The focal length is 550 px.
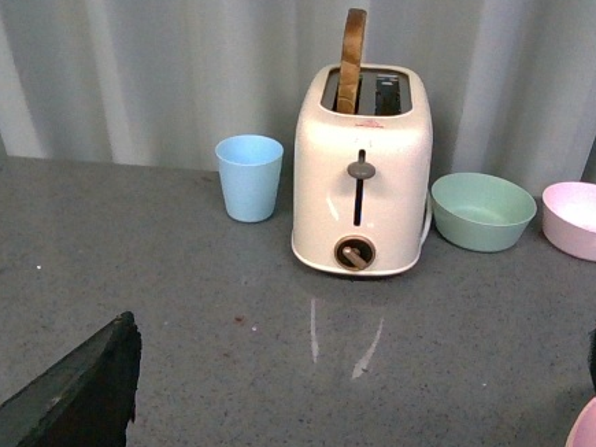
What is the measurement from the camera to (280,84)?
705mm

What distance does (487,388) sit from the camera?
43.8 centimetres

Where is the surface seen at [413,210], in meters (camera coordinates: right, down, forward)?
(0.108, -0.012, 0.508)

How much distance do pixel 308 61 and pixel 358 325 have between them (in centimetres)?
35.3

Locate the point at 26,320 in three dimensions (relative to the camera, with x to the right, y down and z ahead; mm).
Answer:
(-245, 87, 500)

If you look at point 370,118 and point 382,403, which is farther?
point 370,118

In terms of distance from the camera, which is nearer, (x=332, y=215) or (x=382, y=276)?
(x=332, y=215)

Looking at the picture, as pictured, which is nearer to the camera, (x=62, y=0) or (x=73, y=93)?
(x=62, y=0)

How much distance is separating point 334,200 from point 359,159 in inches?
1.86

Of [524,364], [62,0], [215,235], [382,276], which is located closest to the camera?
[524,364]

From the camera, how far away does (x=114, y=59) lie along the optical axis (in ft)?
2.20

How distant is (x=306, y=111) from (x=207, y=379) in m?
0.25

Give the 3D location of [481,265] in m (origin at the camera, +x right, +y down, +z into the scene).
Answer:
(0.198, 0.045, 0.584)

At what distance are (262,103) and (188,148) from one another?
136 millimetres

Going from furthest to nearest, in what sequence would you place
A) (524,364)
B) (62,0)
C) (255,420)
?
(62,0), (524,364), (255,420)

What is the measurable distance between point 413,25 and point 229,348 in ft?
1.44

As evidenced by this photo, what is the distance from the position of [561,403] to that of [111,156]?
2.103ft

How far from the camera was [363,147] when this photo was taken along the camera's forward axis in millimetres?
468

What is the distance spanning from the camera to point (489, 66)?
0.64 m

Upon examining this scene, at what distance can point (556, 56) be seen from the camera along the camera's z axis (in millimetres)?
627

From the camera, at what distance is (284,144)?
0.75 metres

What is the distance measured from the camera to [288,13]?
2.161 feet

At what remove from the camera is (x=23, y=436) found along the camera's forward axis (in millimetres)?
69
